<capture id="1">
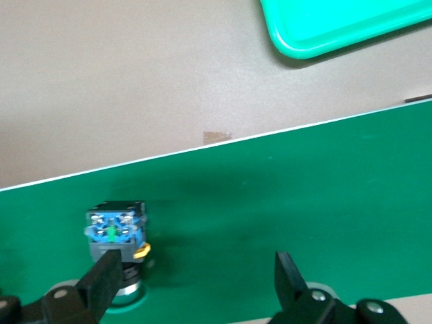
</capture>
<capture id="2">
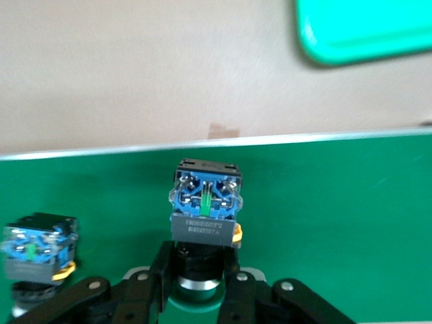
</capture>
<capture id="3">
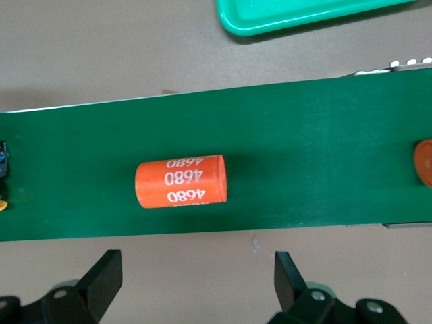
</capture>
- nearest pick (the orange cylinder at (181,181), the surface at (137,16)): The orange cylinder at (181,181)
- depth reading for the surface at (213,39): 309 mm
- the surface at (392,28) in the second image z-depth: 229 mm
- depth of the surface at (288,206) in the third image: 269 mm
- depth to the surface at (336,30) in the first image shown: 244 mm
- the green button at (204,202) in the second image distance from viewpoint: 128 mm
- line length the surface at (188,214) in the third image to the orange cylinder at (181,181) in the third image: 61 mm
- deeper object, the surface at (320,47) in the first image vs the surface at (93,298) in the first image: The surface at (320,47) in the first image
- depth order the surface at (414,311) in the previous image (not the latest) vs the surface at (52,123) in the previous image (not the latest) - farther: The surface at (52,123) in the previous image (not the latest)
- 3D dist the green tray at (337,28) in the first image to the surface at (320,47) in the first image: 41 mm
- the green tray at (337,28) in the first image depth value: 247 mm
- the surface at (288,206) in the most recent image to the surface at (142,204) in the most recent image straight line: 146 mm
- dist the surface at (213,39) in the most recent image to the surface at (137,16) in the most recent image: 96 mm
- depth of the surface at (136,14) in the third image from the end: 259 mm
